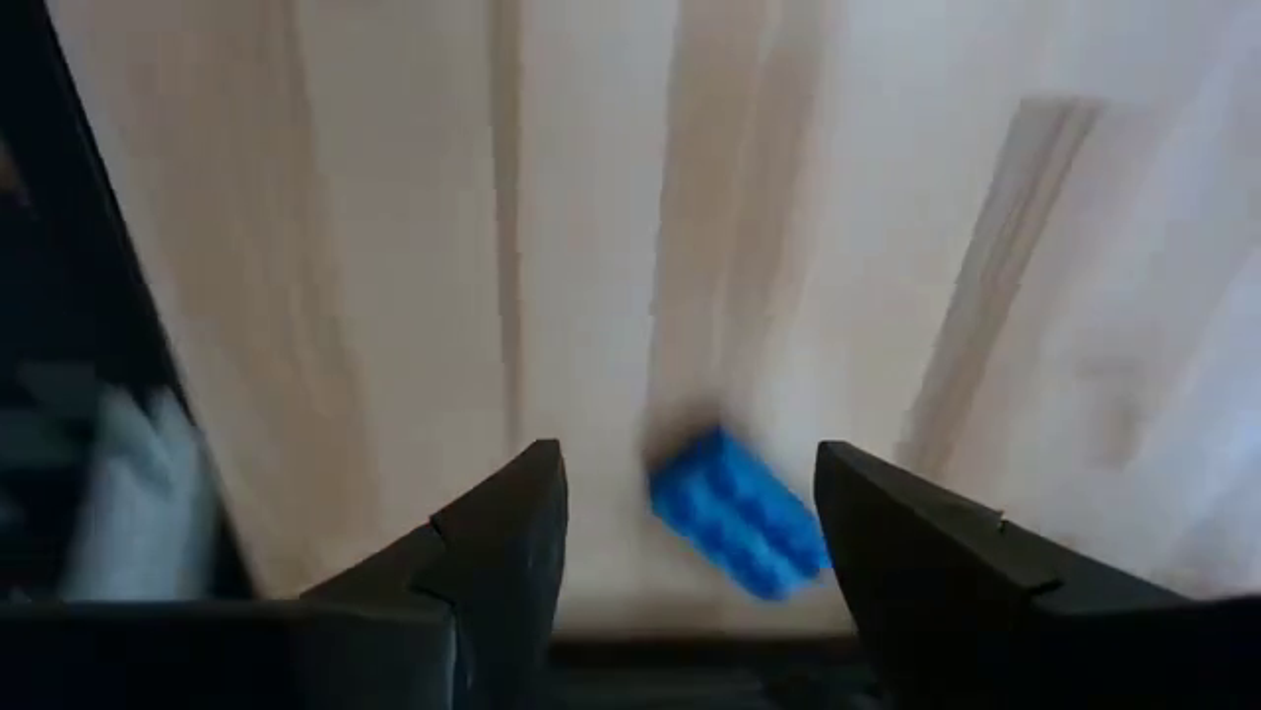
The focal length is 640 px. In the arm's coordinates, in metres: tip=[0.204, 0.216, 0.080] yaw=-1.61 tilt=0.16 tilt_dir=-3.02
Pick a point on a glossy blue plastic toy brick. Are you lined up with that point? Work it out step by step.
Glossy blue plastic toy brick: pixel (724, 503)
Spot straight below the gripper: (670, 275)
Offset right in the image ~ 0.020 m
Offset up in the image ~ -0.079 m
Image right, in the arm's axes = (cos(yaw), sin(yaw)) = (cos(-1.61), sin(-1.61)) = (-0.039, -0.999)
Image up, in the arm's axes = (-sin(yaw), cos(yaw)) = (0.999, -0.039)
Move = offset right * image right + offset up * image up = 0.020 * (-0.039, -0.999) + (-0.079) * (0.999, -0.039) = (-0.080, -0.017) m
Target = tip + move = (0.204, 0.216) + (-0.080, -0.017) = (0.124, 0.199) m
Distance to move = sqrt((-0.080)**2 + (-0.017)**2) = 0.082 m
Lined up (within 0.02 m)? 0.082 >= 0.02, so no
